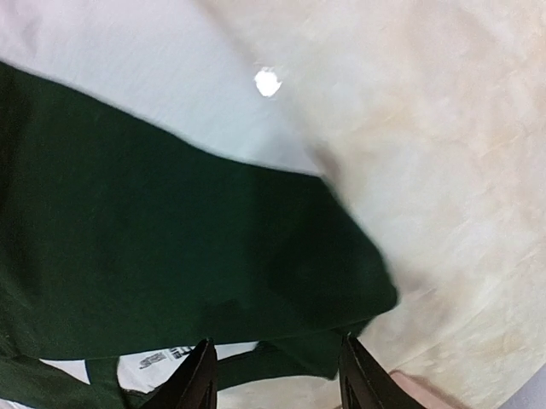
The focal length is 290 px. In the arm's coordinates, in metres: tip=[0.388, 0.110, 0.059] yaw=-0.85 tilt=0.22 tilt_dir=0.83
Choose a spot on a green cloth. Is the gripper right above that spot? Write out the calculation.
Green cloth: at (145, 242)
Where the gripper would land: (279, 289)
Offset right in the image ~ -0.066 m
Offset up in the image ~ 0.025 m
Image right, in the arm's axes = (cos(yaw), sin(yaw)) = (cos(-0.85), sin(-0.85)) = (0.660, -0.751)
Image up, in the arm's axes = (-sin(yaw), cos(yaw)) = (0.751, 0.660)
Move = offset right * image right + offset up * image up = -0.066 * (0.660, -0.751) + 0.025 * (0.751, 0.660) = (-0.025, 0.066) m
Target = tip + move = (0.388, 0.110) + (-0.025, 0.066) = (0.363, 0.176) m
Length of the move = sqrt((-0.025)**2 + 0.066**2) = 0.071 m
Lined up (within 0.02 m)? 0.071 >= 0.02, so no
